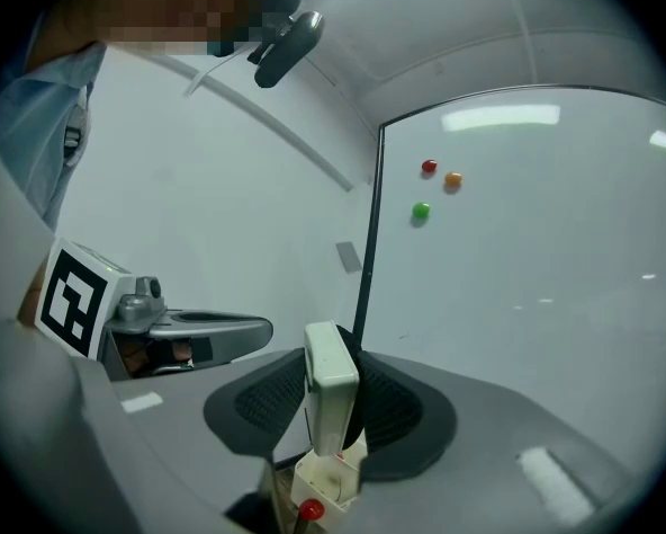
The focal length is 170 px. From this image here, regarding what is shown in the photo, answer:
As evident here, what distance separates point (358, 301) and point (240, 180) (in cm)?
84.1

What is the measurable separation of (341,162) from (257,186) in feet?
2.333

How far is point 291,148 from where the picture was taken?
963 millimetres

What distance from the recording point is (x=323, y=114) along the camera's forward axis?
1.083 meters

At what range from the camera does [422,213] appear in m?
0.253

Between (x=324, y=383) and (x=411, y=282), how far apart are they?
204 mm

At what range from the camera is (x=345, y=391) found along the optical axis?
0.086 m

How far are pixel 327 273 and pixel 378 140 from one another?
0.816m

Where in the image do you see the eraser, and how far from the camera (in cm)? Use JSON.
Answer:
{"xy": [330, 390], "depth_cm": 8.4}

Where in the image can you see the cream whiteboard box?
[320, 486]

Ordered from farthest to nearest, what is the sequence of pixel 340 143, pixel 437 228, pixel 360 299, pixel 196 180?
1. pixel 340 143
2. pixel 196 180
3. pixel 360 299
4. pixel 437 228

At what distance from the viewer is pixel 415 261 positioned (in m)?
0.244

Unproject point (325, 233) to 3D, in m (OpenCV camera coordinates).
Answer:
(-0.049, -0.220, 1.111)

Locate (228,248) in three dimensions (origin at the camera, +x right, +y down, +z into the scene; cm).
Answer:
(-47.0, -8.5, 70.1)

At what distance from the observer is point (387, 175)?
0.334 m

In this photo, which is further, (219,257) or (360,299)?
(219,257)

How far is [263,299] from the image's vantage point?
796 mm

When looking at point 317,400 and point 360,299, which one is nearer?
point 317,400

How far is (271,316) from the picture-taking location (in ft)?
2.668
